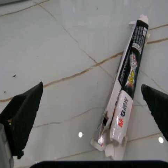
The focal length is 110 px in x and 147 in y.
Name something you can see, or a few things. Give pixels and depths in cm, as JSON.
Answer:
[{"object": "wrapper", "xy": [125, 95], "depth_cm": 15.0}]

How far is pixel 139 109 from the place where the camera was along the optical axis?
0.164m

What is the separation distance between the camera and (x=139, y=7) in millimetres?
275

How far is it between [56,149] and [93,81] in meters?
0.100

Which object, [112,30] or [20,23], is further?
[20,23]

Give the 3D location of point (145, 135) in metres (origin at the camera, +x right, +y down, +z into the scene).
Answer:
(0.078, 0.050, 0.147)

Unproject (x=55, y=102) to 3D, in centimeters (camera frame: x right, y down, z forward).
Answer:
(-4.9, 2.3, 19.1)

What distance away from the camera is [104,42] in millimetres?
239

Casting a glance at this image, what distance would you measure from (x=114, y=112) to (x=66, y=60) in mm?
131

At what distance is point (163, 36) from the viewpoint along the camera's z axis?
22.0 cm

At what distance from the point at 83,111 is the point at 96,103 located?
2.3 cm

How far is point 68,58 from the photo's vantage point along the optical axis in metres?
0.234

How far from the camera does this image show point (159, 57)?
0.200 m

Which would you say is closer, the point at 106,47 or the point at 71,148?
the point at 71,148

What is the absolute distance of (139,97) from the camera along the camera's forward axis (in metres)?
0.172

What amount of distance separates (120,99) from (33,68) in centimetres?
18.4

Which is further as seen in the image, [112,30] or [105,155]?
[112,30]

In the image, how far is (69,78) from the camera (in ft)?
0.685
